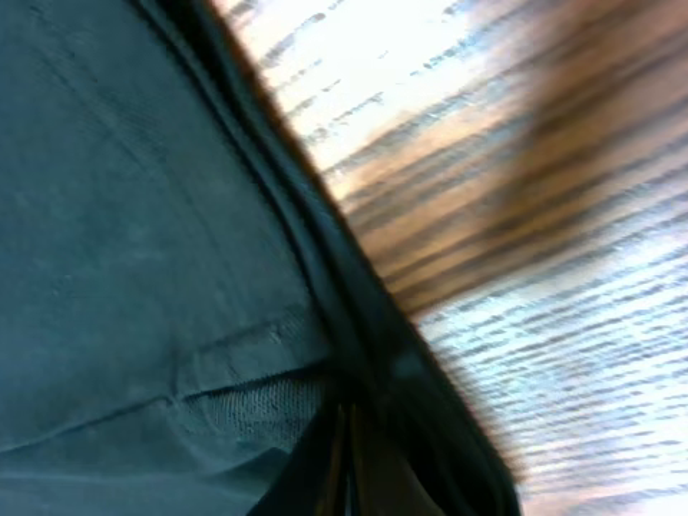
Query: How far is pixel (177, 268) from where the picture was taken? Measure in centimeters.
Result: The camera is 11.4 centimeters from pixel (177, 268).
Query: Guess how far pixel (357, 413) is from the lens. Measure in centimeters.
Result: It's about 8.5 centimeters away.
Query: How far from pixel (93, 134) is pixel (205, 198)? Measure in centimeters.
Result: It comes to 2.9 centimeters.
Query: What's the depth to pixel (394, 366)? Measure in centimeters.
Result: That's 10.8 centimeters.
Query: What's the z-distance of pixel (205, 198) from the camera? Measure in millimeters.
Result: It's roughly 103 millimeters from the lens.
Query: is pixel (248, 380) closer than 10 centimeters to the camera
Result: no
